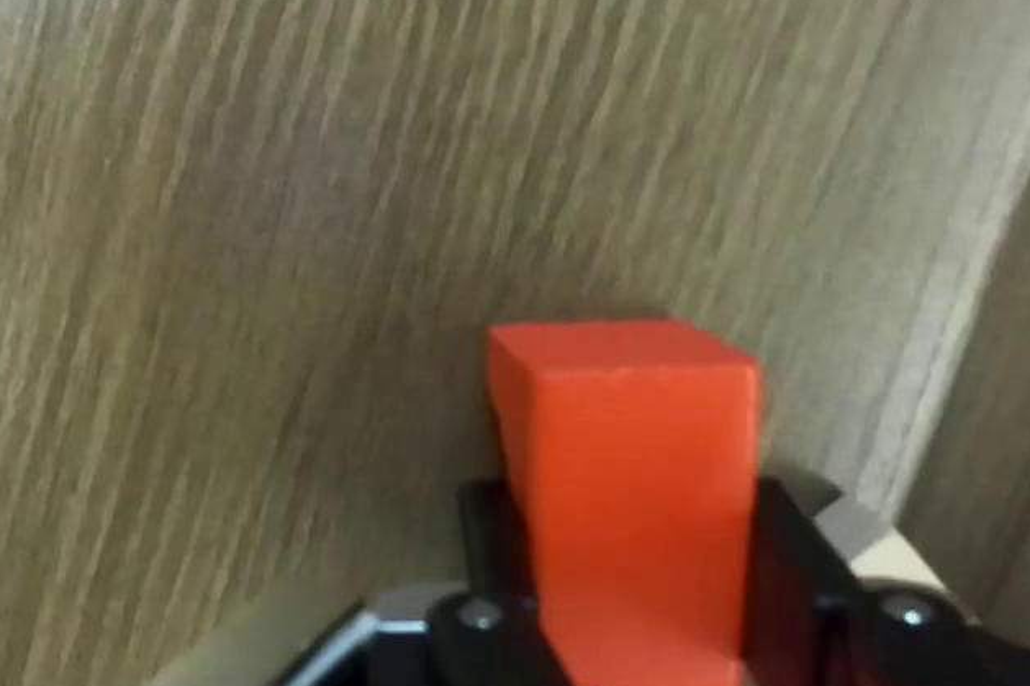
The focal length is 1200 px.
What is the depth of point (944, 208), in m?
0.18
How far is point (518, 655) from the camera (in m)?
0.12
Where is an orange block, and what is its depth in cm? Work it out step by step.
Pixel: (624, 395)
Endpoints: (531, 555), (745, 555)
Span in the image = 745 − 531 = 214 px
Real span ≈ 2.9 cm
Distance = focal length × real span ÷ span in the image = 1200 × 2.9 ÷ 214 = 16.3 cm
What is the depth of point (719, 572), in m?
0.16
